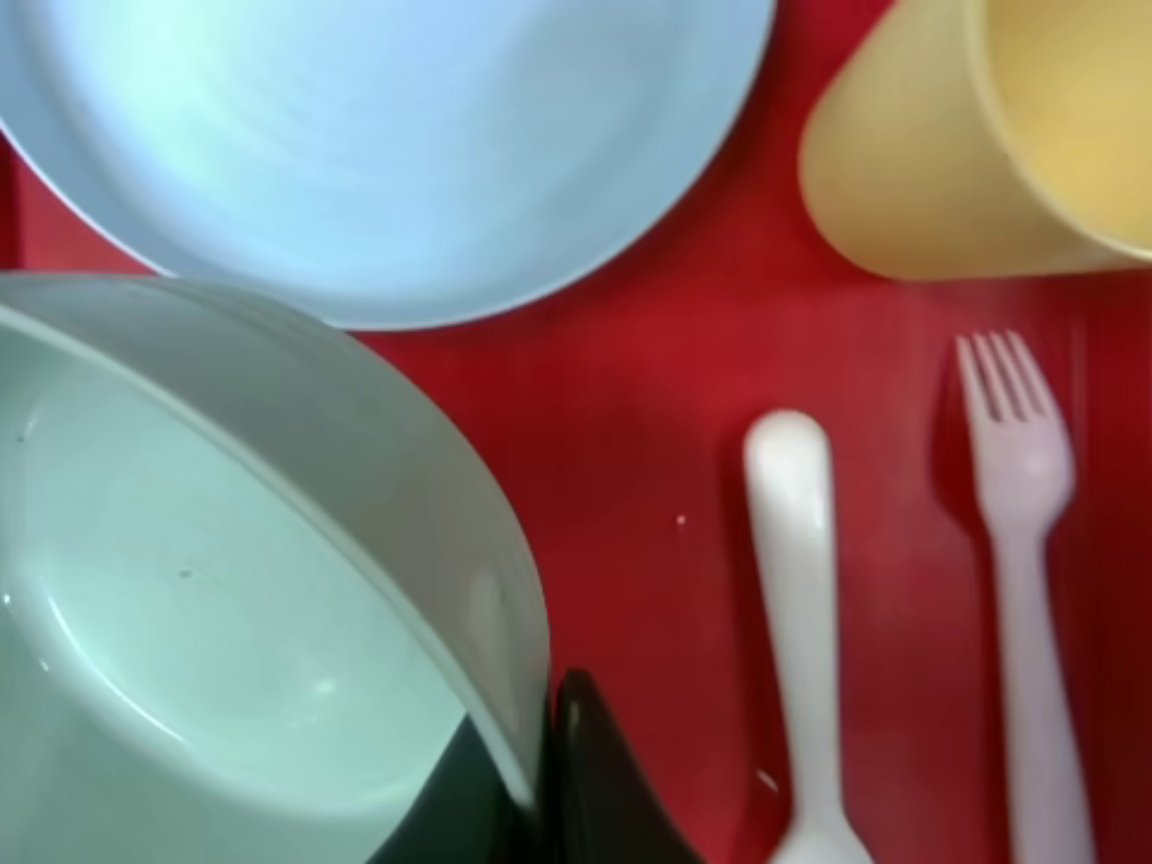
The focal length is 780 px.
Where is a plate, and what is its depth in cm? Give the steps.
Location: (390, 159)
Edge pixels: (32, 164), (704, 164)
Size in the image = 704 − 32 = 672 px
Real size ≈ 14.7 cm
Depth = focal length × real size ÷ size in the image = 780 × 14.7 ÷ 672 = 17.1 cm
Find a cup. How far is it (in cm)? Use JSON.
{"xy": [949, 178], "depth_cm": 13.6}
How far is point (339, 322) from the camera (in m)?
0.176
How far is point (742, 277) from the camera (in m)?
0.201
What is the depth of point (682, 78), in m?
0.190
